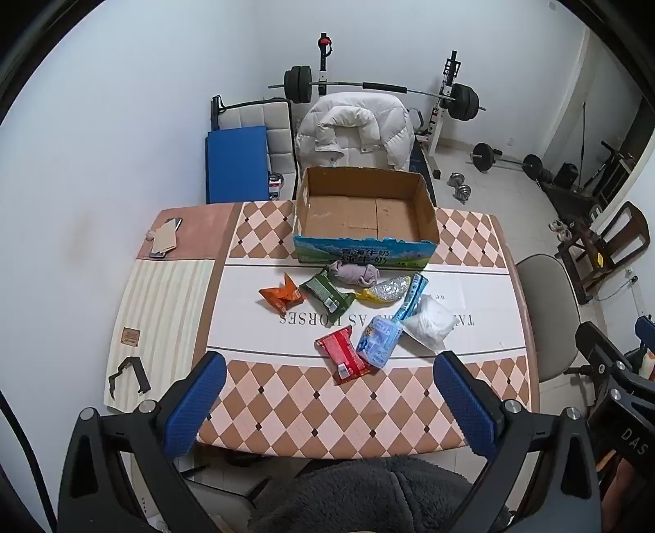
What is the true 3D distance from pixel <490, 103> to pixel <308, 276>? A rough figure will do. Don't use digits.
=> Two thousand three hundred thirty-one millimetres.
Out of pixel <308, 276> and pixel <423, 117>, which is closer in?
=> Pixel <308, 276>.
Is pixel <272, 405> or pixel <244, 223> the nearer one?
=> Pixel <272, 405>.
